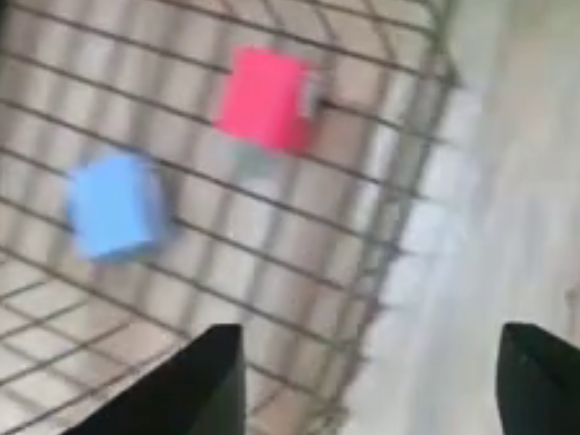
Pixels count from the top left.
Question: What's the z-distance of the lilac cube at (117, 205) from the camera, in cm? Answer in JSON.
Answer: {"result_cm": 39.1}

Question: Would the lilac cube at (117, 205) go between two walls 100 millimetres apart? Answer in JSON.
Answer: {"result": true}

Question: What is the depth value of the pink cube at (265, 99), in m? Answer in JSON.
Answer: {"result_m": 0.357}

